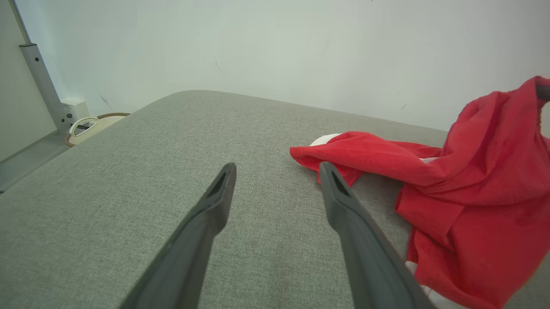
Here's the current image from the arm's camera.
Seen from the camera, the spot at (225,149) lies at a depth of 10.7 in.
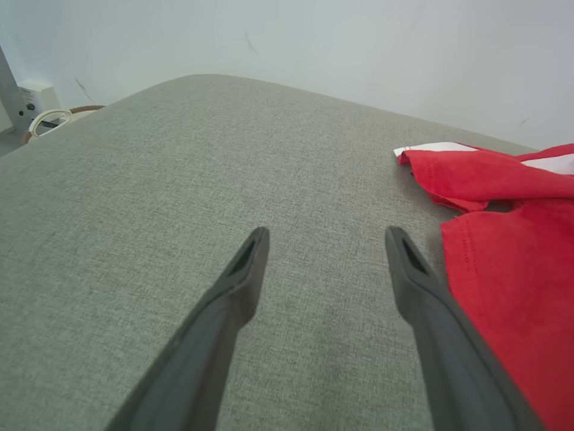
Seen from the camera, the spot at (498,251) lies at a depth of 6.2 in.
